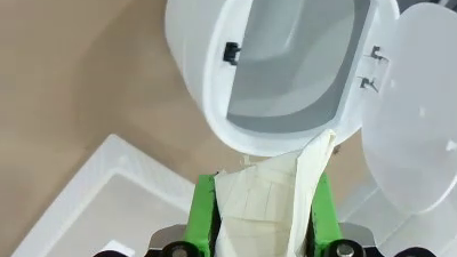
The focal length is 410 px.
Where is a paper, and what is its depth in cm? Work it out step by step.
Location: (265, 200)
Edges: (221, 216), (306, 234)
Apparent size = √((306 − 221)² + (234 − 216)²) = 87 px
Actual size ≈ 2.6 cm
Depth = focal length × actual size / apparent size = 410 × 2.6 / 87 = 12.3 cm
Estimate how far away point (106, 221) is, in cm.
39.7
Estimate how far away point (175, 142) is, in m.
0.39
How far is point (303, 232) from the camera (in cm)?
11.9
